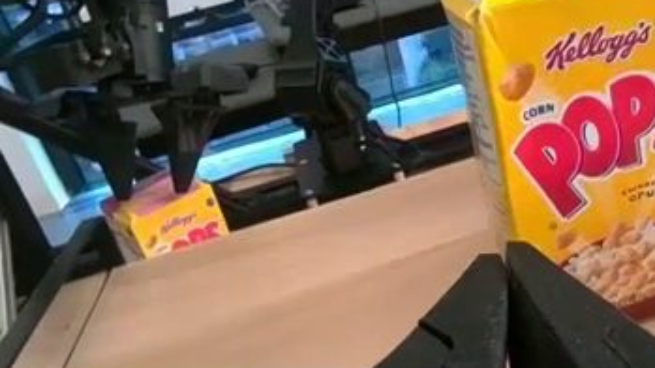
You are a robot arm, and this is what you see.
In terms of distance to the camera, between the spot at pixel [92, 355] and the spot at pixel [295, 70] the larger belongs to the spot at pixel [295, 70].
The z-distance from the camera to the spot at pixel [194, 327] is 11.8 in.
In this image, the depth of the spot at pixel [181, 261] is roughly 14.4 in.
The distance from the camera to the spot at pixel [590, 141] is 6.9 in.
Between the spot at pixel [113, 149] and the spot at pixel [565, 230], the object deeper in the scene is the spot at pixel [113, 149].
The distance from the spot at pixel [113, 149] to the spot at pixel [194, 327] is 11.9 in.
